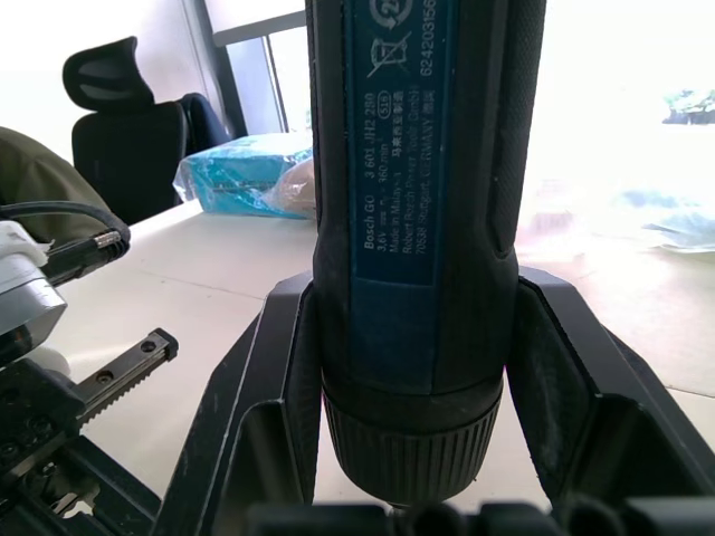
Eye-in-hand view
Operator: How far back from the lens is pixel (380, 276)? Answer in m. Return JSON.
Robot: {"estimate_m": 0.069}
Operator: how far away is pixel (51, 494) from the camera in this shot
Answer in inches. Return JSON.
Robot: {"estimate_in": 5.3}
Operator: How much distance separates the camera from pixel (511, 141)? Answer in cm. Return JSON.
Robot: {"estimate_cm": 6.2}
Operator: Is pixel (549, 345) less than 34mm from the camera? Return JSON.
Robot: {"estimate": false}
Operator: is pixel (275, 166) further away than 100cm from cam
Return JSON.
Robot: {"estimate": false}
